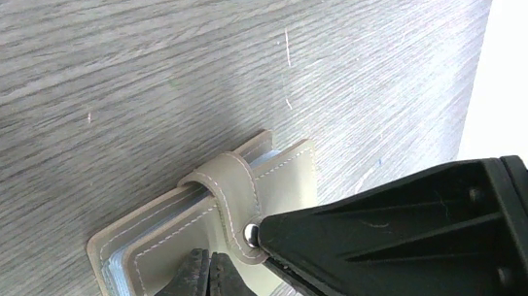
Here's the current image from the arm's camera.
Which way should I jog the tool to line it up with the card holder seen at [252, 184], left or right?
Right
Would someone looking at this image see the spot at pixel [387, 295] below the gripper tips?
Yes
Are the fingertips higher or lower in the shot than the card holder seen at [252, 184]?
Lower
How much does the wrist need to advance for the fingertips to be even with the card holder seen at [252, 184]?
26 millimeters
